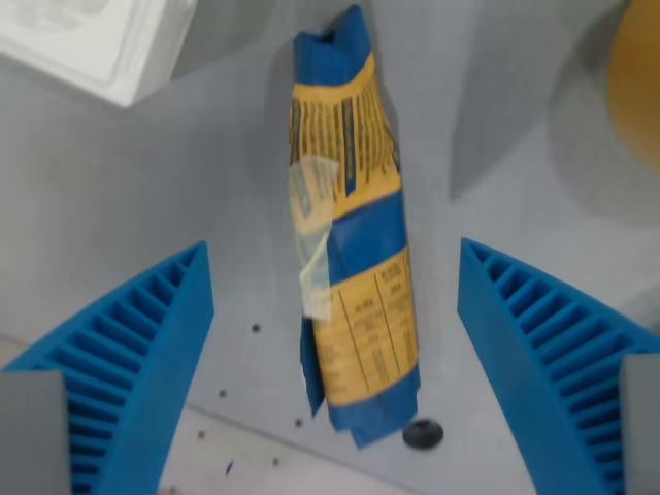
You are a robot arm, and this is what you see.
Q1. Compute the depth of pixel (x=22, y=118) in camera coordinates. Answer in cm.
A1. It's about 21.6 centimeters away.

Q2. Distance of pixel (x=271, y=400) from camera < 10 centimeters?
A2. No

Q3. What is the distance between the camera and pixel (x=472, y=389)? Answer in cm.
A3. Maybe 26.7 centimeters.

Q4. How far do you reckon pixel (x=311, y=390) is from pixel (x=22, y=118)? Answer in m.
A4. About 0.139 meters.

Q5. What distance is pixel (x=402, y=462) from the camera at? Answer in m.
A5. Maybe 0.285 meters.

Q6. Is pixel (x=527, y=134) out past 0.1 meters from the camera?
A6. Yes

